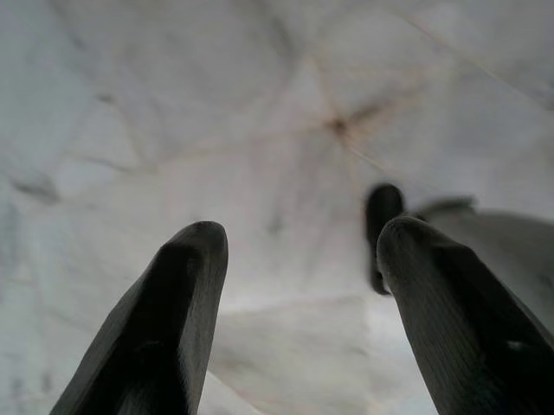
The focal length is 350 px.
**Question:** Can you tell how far the point at 106,331 is from the camera? (in m) Round it. Digits only.
**Answer:** 0.06

**Question:** Estimate the extra distance from the camera to the point at 383,364 compared with the point at 187,281. (in m) Round it. Digits only.
**Answer:** 0.59

**Question:** what depth is the point at 377,401 at
(in m) Round it. Digits only.
**Answer:** 0.66

**Question:** What's the range from the camera to the point at 262,218? (in m) Round it. Digits only.
**Answer:** 0.68

**Question:** Depth reading at the point at 288,274? (in m) Round it. Digits only.
**Answer:** 0.67

**Question:** Determine whether the point at 354,67 is located at a distance greater than 2m from the camera.
**Answer:** No

